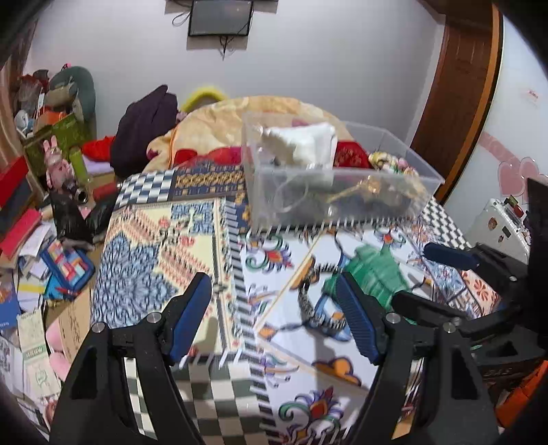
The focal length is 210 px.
| front-most of point (232, 56), point (158, 221) | point (158, 221) |
| more distant: point (196, 264) or point (280, 116) | point (280, 116) |
| point (392, 266) observed depth (cm) | 17.1 |
| sensor-to-point (336, 372) distance (cm) | 12.4 |
| distance between point (280, 116) and point (336, 372) (cm) | 31.2 |
| depth at point (446, 167) (cm) | 152.5 |
